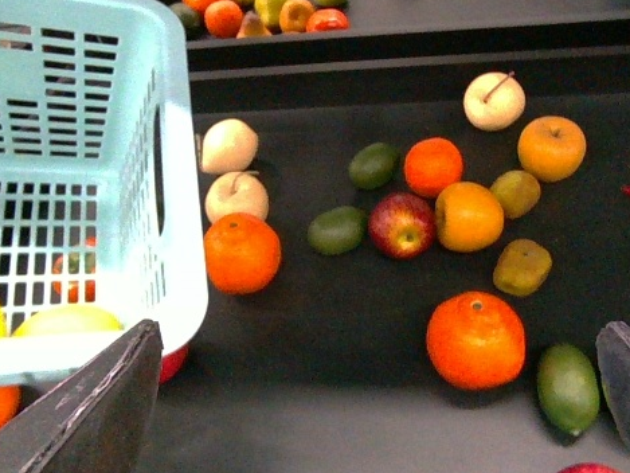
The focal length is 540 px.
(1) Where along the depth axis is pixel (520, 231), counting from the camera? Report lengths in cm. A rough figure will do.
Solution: Depth: 66 cm.
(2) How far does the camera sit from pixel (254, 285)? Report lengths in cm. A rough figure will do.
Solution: It's 62 cm away.
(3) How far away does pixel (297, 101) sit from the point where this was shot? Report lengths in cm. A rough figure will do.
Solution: Its depth is about 88 cm.
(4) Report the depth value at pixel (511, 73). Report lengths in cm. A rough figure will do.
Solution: The depth is 75 cm.
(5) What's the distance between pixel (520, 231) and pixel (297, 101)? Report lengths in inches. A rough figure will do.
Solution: I get 17 in.
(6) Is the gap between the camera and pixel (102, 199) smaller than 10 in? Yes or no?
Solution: no
